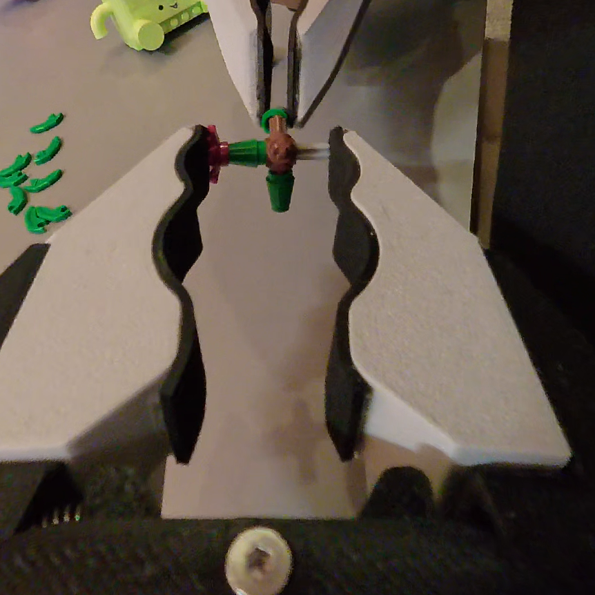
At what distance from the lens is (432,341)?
81 mm

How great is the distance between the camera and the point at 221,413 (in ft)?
0.633

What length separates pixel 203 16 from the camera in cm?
32.1

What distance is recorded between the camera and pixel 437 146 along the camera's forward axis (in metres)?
0.233

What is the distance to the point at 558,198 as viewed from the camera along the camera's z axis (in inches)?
5.04

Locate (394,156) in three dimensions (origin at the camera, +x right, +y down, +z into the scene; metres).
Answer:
(0.042, -0.063, 0.236)

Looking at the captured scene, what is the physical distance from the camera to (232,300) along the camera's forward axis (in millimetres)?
214

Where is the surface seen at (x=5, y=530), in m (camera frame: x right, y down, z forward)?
(-0.030, 0.022, 0.061)

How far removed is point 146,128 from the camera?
275 millimetres

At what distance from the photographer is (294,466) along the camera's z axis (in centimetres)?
18.1

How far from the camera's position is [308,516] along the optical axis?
17.4cm
